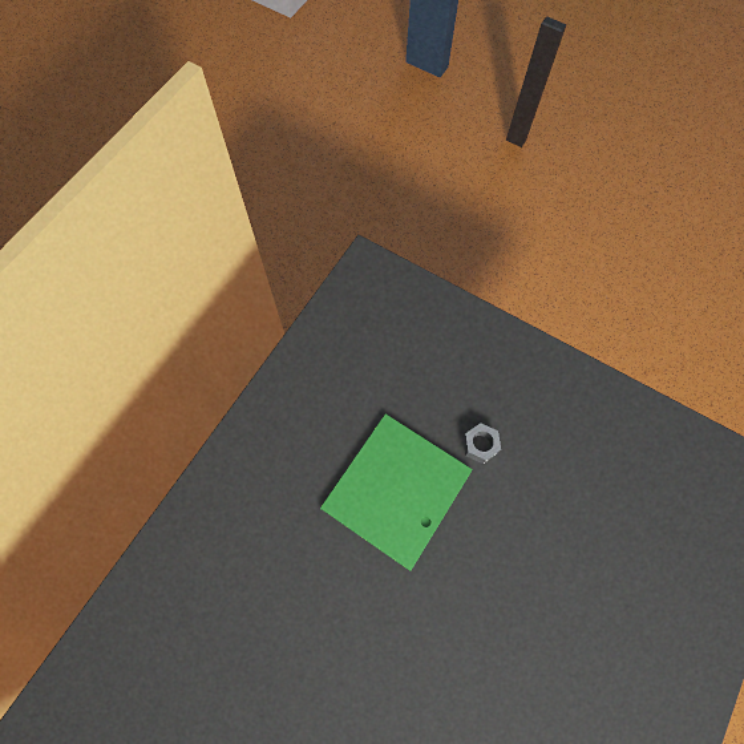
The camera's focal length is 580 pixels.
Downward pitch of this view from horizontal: 69°
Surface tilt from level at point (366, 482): 0°
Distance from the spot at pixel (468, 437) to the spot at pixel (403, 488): 0.10 metres
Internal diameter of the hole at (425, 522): 0.01 metres
